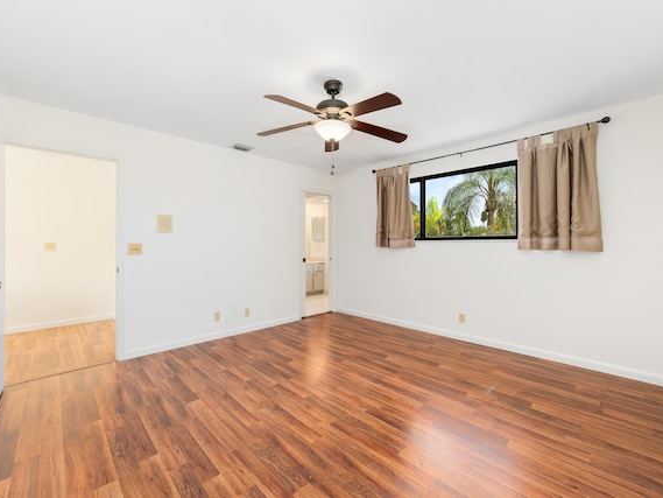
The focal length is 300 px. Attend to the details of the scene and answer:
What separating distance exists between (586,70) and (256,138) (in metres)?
3.20

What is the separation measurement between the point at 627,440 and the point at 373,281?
338 cm

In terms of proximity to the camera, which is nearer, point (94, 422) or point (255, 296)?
point (94, 422)

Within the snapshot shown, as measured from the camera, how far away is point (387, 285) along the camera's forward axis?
477 cm

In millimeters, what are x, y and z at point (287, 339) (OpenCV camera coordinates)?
(-572, 1188, 3992)

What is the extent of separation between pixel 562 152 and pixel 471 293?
1.82 metres

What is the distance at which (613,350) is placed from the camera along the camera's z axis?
2.82 meters

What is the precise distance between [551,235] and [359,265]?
280 centimetres

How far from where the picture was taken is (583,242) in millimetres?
2892

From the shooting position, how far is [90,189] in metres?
4.95

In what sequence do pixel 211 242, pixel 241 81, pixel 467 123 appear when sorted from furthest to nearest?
pixel 211 242, pixel 467 123, pixel 241 81

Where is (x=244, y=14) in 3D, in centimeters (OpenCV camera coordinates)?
(-49, -133, 174)

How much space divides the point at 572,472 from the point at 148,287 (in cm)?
397

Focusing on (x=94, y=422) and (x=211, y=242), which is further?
(x=211, y=242)

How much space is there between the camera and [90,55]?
2129 millimetres

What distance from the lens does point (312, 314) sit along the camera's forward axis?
17.6 feet

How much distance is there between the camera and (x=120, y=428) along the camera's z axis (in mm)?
2110

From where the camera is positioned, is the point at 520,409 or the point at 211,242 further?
the point at 211,242

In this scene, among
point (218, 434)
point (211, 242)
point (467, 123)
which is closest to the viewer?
point (218, 434)

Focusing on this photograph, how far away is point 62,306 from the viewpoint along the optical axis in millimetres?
4712

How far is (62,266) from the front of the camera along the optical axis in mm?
4752

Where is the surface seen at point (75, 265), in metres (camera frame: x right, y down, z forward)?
(-4.00, 0.25, 4.86)

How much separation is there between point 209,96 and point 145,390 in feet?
8.55
